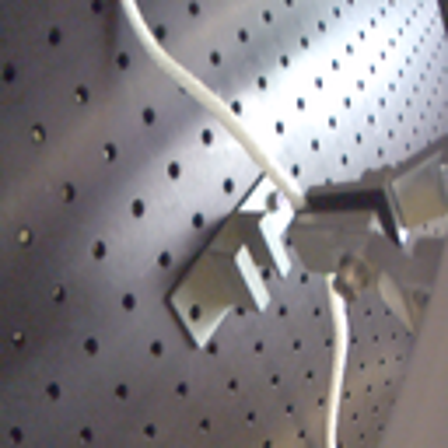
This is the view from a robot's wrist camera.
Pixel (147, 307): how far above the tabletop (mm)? 0 mm
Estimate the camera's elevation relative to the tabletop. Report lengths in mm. 170 mm
